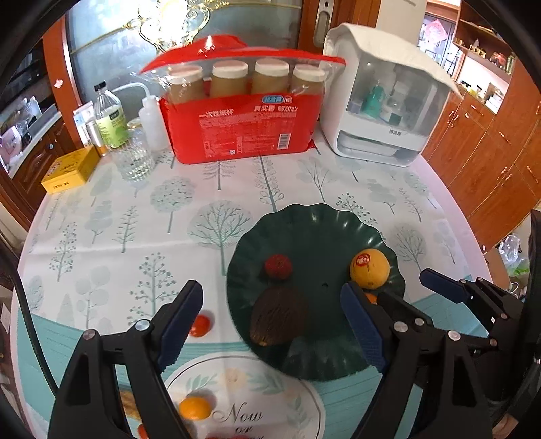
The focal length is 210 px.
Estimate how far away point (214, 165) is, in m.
0.38
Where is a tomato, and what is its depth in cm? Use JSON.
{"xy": [202, 324], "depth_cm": 20.8}
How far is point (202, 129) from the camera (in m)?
0.30
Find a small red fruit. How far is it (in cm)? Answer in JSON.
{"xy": [279, 267], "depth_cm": 24.5}
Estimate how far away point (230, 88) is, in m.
0.26
